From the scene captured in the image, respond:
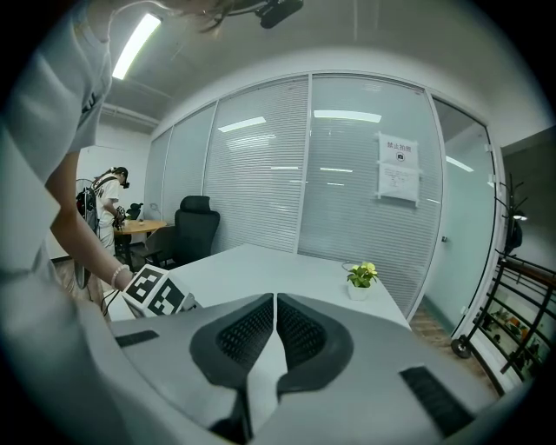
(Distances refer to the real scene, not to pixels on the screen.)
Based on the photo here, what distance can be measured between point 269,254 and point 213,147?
1238mm

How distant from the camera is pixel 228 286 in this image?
0.482 m

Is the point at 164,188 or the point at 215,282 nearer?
the point at 215,282

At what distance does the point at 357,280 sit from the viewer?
0.425m

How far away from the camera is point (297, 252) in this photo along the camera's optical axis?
38.78 inches

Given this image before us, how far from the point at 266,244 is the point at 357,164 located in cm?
91.2

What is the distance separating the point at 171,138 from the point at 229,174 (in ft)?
5.133

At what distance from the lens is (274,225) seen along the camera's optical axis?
102.3cm

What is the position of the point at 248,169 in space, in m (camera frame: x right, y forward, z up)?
(-0.251, 1.058, 0.480)

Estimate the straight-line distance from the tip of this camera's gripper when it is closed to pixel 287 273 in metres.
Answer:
0.583

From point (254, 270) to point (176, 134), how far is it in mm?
2281

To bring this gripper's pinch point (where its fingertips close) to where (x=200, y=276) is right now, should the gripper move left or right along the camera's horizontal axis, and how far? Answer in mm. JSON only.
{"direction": "left", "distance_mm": 339}

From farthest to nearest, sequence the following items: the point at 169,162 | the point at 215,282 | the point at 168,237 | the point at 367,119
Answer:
the point at 169,162 > the point at 168,237 > the point at 367,119 > the point at 215,282

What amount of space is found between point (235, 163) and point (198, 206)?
526mm

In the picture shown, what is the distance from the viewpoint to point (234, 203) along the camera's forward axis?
1.140 m

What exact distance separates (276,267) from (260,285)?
206 mm

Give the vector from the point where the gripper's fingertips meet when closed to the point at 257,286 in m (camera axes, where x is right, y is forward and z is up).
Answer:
(-0.078, 0.406, -0.197)

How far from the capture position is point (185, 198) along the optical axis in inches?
44.22

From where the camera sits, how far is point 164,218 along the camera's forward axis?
165.1 cm

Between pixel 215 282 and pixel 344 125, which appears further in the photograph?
pixel 344 125

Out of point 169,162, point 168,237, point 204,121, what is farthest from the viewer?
point 169,162

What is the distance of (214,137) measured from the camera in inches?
46.12

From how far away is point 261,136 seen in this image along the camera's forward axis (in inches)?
39.06

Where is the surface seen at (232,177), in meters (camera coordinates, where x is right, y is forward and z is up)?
(-0.419, 1.124, 0.441)

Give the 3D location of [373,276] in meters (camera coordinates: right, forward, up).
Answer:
(0.355, 0.410, -0.190)

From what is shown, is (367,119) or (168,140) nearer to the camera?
(367,119)

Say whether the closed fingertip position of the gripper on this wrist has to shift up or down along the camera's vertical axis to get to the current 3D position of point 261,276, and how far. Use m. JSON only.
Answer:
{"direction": "down", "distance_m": 0.188}
